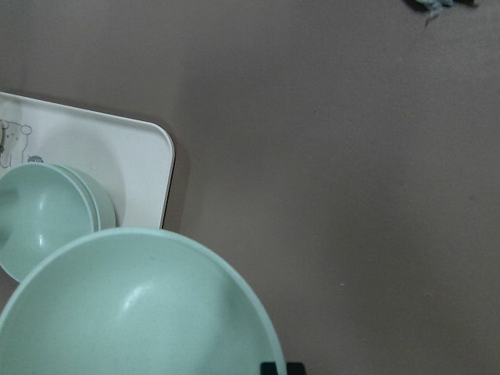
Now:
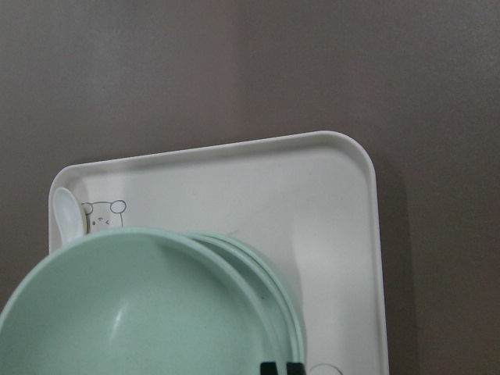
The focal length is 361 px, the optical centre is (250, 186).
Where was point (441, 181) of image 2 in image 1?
[205, 169]
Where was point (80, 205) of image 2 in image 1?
[0, 120]
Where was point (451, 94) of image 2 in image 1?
[222, 123]
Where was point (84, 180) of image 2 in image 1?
[5, 103]
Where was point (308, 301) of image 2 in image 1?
[126, 218]
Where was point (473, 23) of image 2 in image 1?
[243, 85]
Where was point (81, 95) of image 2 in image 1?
[12, 39]
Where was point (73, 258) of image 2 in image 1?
out of view
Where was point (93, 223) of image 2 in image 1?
[7, 136]
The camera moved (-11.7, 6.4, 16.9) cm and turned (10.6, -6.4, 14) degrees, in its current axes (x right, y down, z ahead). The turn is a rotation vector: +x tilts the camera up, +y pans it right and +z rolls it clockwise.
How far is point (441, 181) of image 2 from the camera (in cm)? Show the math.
Same point in image 1: (205, 169)
Lens distortion: small
Without the rotation = (205, 169) rotated by (-10.6, 6.4, -14) degrees = (250, 242)
Shift in x = 250 - 441 = -191 px
Pixels from centre = 250 - 250 = 0 px
Depth = (focal length × move right - pixels from centre × move ahead) / shift = (361 × (-11.7) - 0 × 16.9) / (-191) = (-4223.7 - 0) / (-191) = -4223.7 / (-191) = 22.1 cm
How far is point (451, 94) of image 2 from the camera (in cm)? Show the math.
Same point in image 1: (222, 123)
Lens distortion: small
Without the rotation = (222, 123) rotated by (-10.6, 6.4, -14) degrees = (256, 194)
Shift in x = 256 - 451 = -195 px
Pixels from centre = 256 - 250 = 6 px
Depth = (focal length × move right - pixels from centre × move ahead) / shift = (361 × (-11.7) - 6 × 16.9) / (-195) = (-4223.7 - 101.4) / (-195) = -4325.1 / (-195) = 22.2 cm
